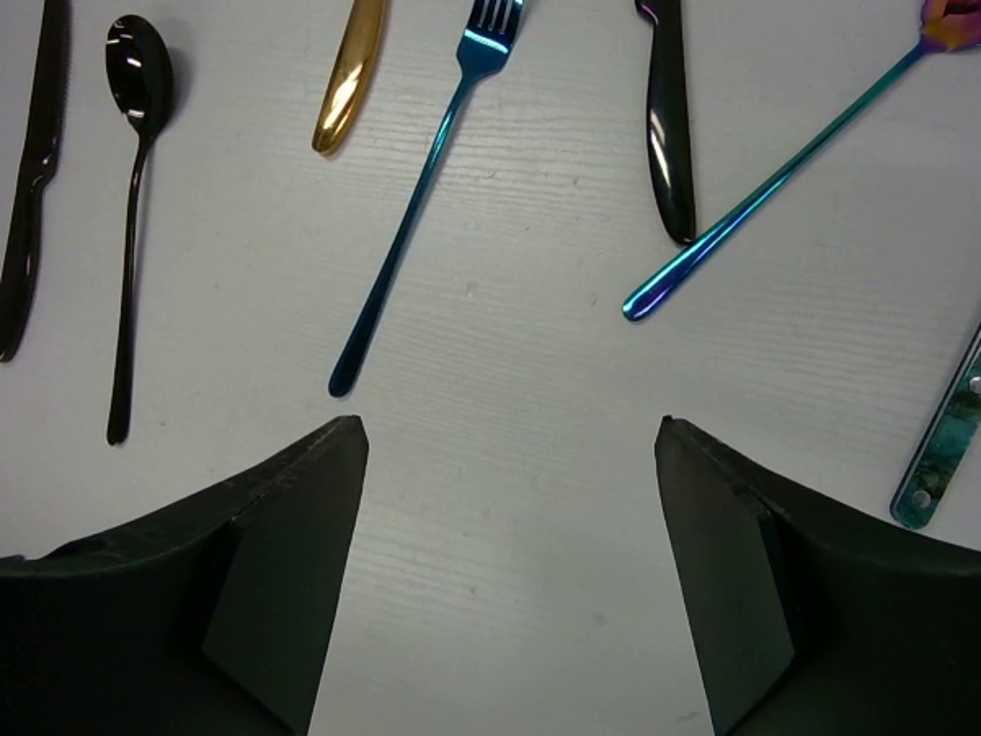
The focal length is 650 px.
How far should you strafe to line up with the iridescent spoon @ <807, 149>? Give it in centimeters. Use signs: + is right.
11.7

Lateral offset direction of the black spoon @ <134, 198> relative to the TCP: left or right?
left

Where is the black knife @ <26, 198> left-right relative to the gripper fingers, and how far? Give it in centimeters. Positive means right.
-25.4

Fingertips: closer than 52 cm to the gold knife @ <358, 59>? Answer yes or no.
Yes.

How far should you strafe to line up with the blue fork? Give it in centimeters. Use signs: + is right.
-4.0

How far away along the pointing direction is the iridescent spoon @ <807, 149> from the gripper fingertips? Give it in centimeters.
14.0

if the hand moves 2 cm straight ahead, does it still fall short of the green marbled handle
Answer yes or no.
Yes.

